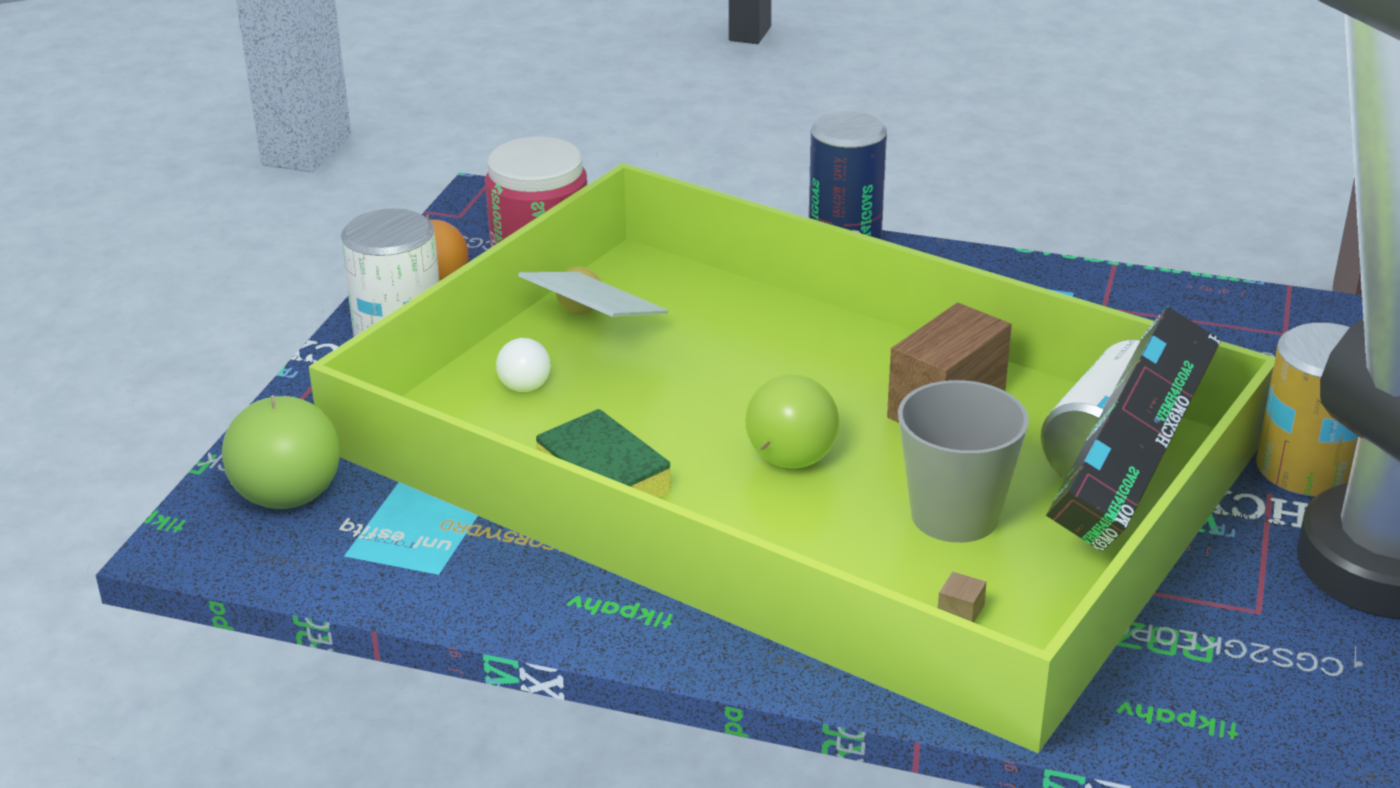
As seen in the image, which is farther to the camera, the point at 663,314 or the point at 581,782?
the point at 581,782

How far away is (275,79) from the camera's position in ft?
11.911

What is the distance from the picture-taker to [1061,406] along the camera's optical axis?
4.477 feet

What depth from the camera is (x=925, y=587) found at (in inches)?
51.09

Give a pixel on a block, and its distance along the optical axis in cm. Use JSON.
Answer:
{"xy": [950, 353], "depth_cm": 142.4}

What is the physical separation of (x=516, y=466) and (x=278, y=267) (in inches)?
86.66

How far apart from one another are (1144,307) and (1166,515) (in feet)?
1.282

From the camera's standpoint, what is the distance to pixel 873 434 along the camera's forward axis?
1.452m

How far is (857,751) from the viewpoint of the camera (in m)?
1.198

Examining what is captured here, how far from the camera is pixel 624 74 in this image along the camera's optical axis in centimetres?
410.5

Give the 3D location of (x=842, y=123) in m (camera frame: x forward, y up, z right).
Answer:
(1.636, 0.234, 0.123)

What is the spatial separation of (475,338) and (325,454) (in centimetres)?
23.9

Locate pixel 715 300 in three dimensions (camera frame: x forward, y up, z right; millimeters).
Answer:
(1621, 80, 13)

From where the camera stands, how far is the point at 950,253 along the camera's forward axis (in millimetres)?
1692

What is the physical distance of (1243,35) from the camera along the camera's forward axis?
13.944ft

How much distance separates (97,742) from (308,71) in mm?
1630

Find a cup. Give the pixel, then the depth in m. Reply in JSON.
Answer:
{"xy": [959, 478], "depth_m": 1.296}

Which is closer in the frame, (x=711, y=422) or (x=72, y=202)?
(x=711, y=422)
